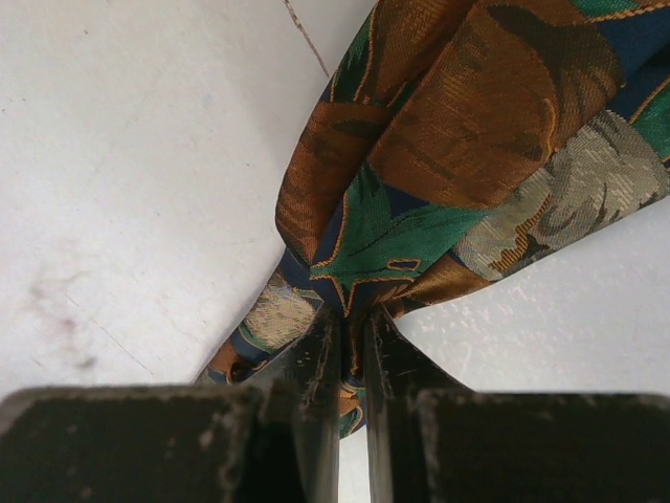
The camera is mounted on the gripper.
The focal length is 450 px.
> What's the length of the vector from point x=406, y=116 to the fabric at x=472, y=136 (millimeters)? A rough figure will do. Return JSON.
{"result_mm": 16}
> What's the length of the vector from point x=604, y=355 to point x=194, y=125 (millimeters)? A rough figure will do. Return JSON.
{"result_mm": 145}
> What's the length of the vector from point x=214, y=356 to point x=163, y=252 (millimeters)? A rough figure will do. Return JSON.
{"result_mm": 58}
> What's the length of the vector from point x=584, y=187 to point x=289, y=37 (millimeters)? A rough figure will do. Return JSON.
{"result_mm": 82}
> From this vantage point, how far off is the fabric at x=472, y=136 (millimeters)? A rough figure will do. Return JSON.
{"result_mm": 99}
> Camera distance of point x=584, y=187 (millimeters)? A rough figure will do. Return JSON.
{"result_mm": 99}
